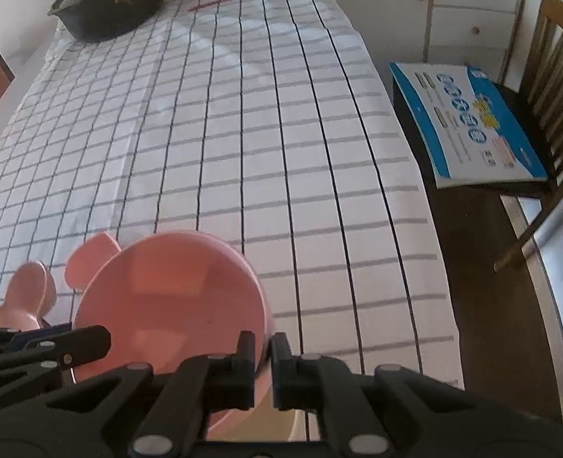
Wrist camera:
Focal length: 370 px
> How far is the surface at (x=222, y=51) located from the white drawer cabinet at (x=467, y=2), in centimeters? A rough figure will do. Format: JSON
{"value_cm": 75}
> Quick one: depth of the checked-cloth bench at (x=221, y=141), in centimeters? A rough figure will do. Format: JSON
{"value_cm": 43}
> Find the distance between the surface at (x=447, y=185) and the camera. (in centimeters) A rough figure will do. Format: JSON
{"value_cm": 70}
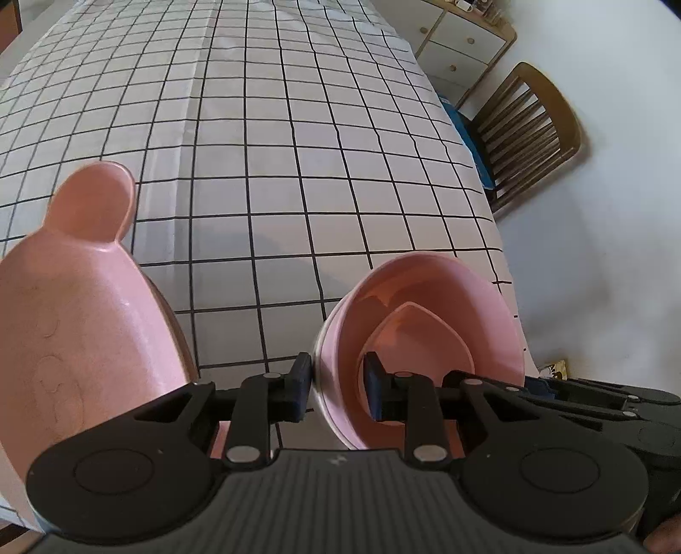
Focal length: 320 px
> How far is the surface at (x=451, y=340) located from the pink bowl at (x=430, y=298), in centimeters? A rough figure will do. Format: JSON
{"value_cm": 3}
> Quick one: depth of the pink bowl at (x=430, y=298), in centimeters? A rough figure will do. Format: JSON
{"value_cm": 18}
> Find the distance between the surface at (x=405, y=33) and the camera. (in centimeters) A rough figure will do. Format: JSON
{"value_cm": 75}
